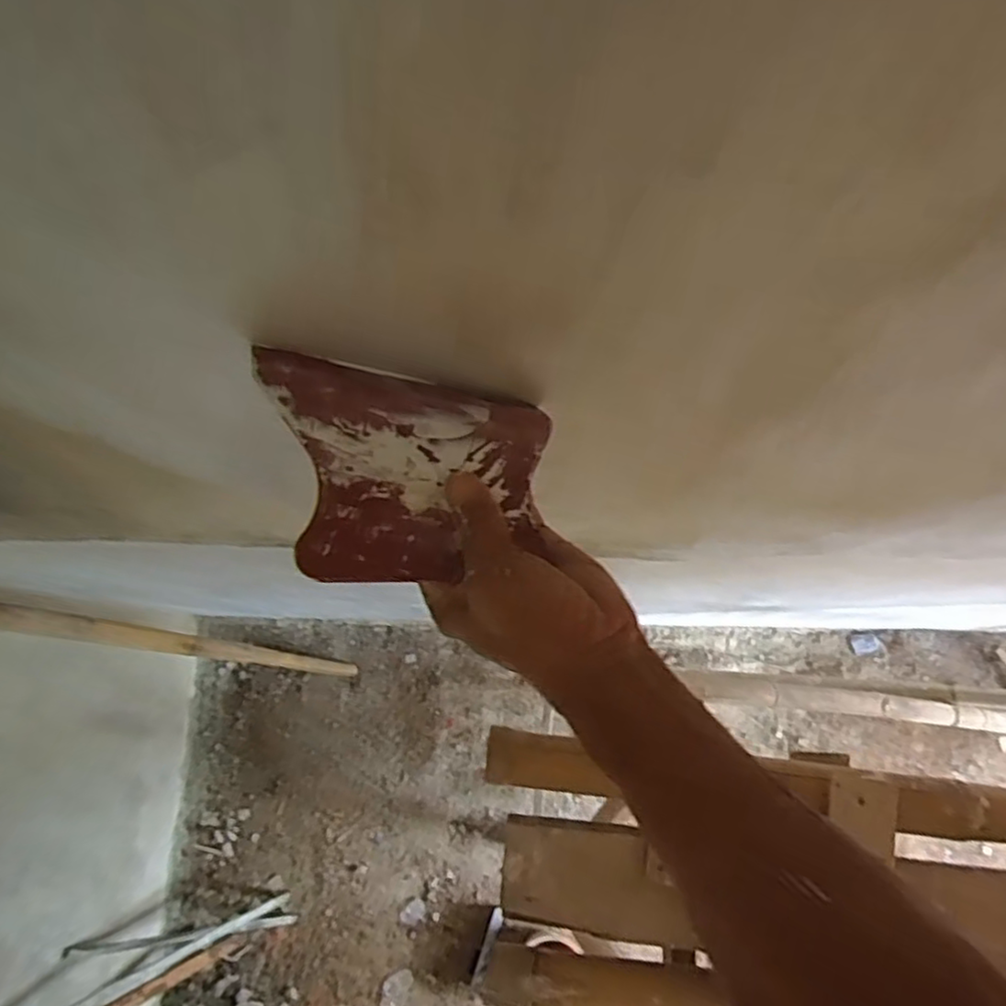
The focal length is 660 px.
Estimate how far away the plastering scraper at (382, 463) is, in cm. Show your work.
Opposite edges: (282, 418), (551, 420)
Real span ~ 14.2 cm
Span in pixels = sqrt((551 - 282)**2 + (420 - 418)**2) = 269 px
Depth = focal length * real span / span in pixels = 660 * 14.2 / 269 = 34.8 cm
